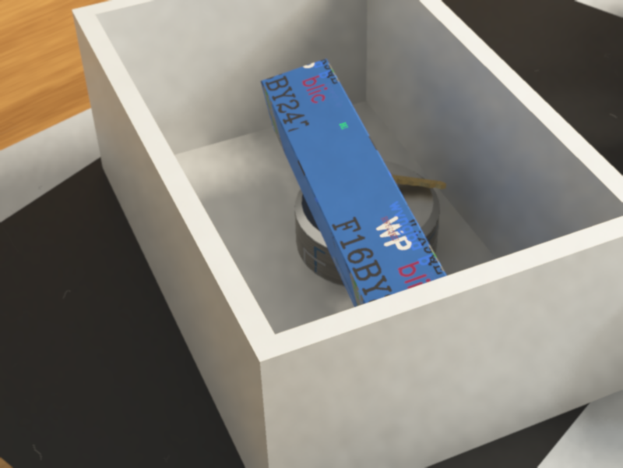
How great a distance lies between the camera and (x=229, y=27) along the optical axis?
2.239ft

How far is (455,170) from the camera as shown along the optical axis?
0.663m

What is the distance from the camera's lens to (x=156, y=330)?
2.018 feet

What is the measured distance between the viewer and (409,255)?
532 mm

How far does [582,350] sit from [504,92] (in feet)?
0.469

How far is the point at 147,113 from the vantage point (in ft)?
1.852

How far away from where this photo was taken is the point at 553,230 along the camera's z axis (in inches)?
22.56

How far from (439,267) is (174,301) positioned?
15.9 centimetres

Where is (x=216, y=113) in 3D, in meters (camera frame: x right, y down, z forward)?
(-0.063, -0.080, 0.720)

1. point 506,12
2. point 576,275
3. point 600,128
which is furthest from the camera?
point 506,12

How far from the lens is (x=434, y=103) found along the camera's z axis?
0.664 m

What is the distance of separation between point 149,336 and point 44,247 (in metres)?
0.104

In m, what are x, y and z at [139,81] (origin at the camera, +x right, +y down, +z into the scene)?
(-0.108, -0.095, 0.680)

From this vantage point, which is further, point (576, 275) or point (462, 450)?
point (462, 450)

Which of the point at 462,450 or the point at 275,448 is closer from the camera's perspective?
the point at 275,448

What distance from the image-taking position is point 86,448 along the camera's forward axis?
1.825 ft

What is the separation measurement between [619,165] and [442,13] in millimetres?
172
